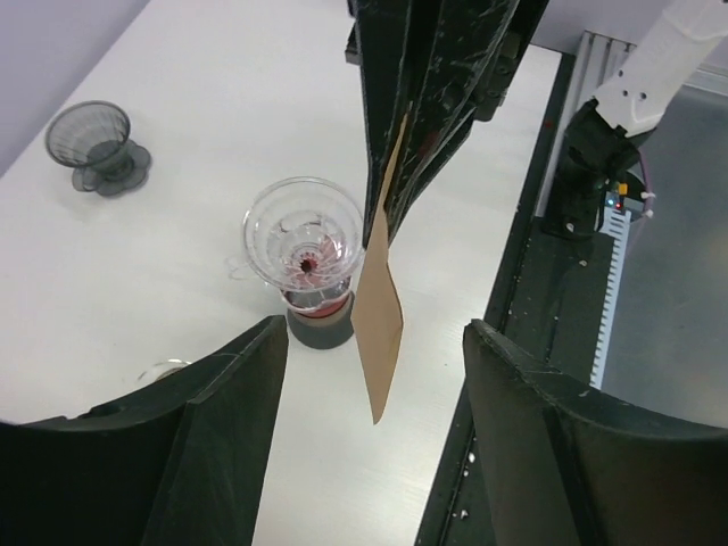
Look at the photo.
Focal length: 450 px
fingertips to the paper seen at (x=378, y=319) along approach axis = 2.7 cm
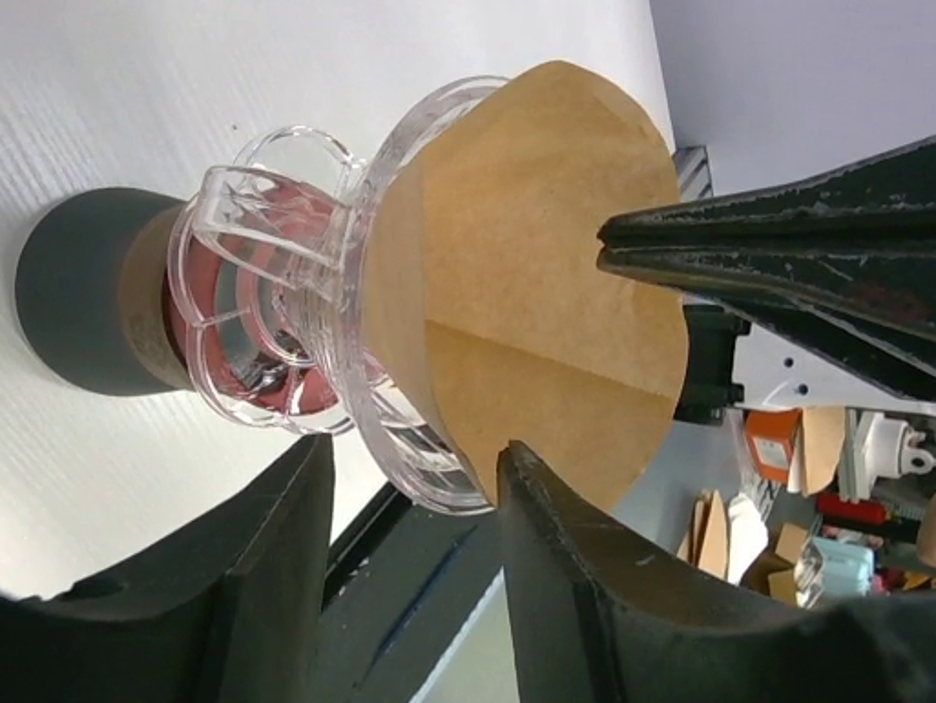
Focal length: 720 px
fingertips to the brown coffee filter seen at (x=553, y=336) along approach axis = 2.9 cm
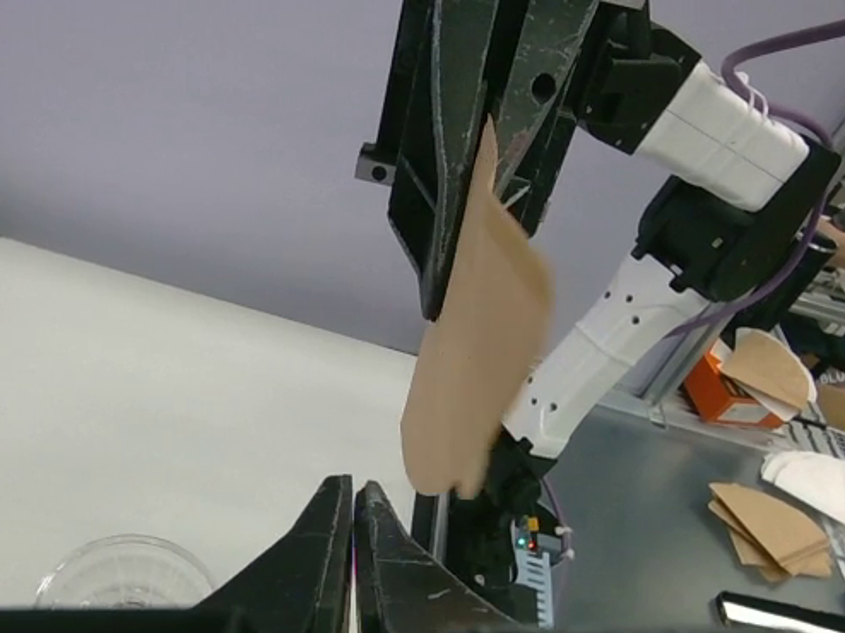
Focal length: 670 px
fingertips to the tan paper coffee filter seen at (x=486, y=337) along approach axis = 2.3 cm
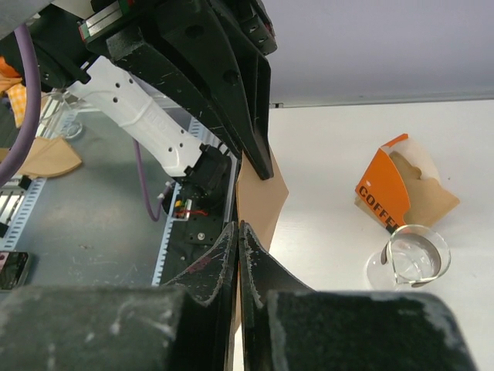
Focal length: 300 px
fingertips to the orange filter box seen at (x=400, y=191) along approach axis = 20.8 cm
